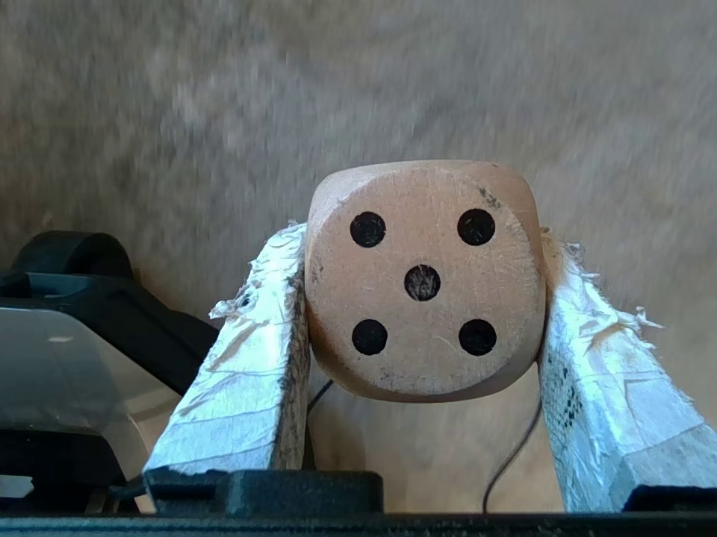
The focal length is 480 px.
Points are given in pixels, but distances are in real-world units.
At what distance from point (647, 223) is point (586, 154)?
111 mm

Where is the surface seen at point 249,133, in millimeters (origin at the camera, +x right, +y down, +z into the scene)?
(-120, -149, 541)

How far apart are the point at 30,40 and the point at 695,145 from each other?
0.730m

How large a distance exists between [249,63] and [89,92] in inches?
7.15

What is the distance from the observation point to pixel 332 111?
52.8cm

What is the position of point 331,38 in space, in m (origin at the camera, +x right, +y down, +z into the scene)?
(-0.028, -0.242, 0.509)

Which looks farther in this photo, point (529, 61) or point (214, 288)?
point (214, 288)

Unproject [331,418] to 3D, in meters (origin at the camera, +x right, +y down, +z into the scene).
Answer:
(-0.037, 0.212, 0.681)

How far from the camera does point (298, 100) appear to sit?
1.733 ft

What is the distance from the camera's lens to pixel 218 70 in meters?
0.525

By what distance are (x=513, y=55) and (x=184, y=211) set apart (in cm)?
40.4

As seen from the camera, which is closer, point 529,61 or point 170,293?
point 529,61

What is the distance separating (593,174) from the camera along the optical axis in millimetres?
527

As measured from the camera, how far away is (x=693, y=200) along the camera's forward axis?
1.739 feet

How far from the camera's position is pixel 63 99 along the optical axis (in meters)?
0.544

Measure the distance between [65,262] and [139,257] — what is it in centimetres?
12.0

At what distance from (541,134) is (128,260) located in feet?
1.594

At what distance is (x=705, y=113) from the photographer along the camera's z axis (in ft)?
1.653

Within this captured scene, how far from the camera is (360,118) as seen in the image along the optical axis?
528 millimetres

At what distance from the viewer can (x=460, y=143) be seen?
1.729ft
